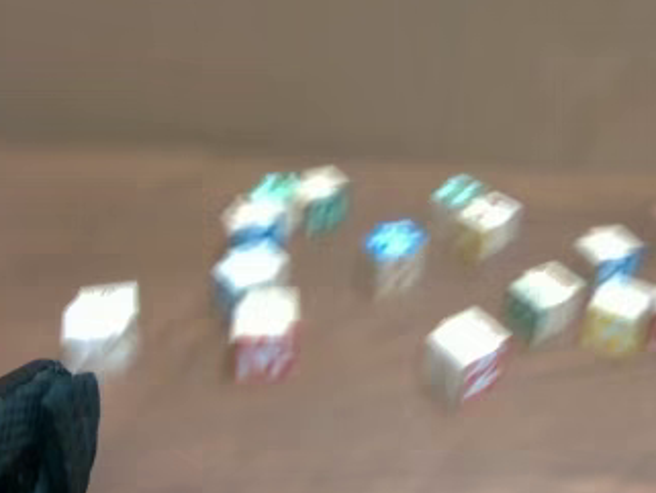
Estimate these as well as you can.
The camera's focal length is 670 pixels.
Camera view: the umbrella cube at (x=264, y=324) left or right of the gripper? left
From the camera, how far is the umbrella cube at (x=264, y=324)? A rough figure will do. 359 millimeters
